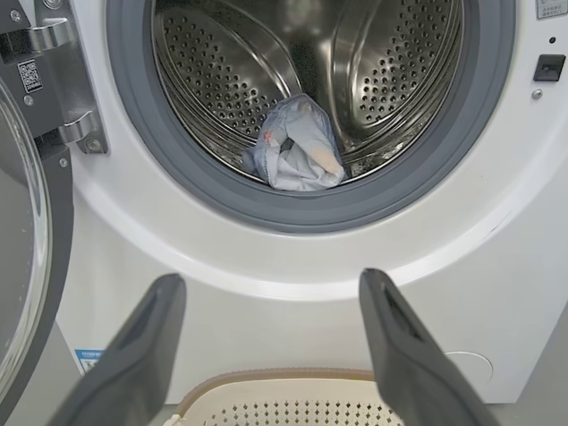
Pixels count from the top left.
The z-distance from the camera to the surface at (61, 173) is 13.3 inches.
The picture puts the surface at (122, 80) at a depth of 14.0 inches.
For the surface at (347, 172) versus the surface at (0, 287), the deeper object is the surface at (347, 172).
